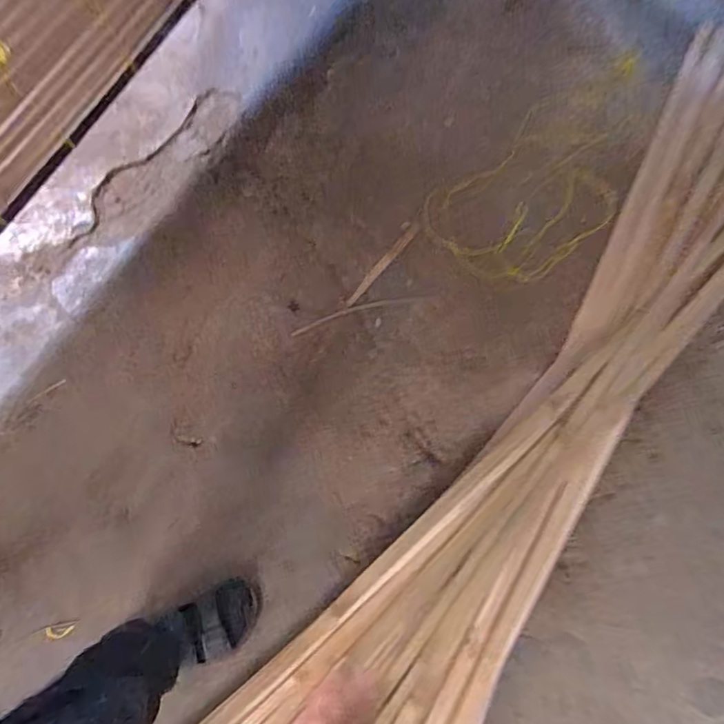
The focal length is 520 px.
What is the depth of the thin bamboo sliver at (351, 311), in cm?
99.5
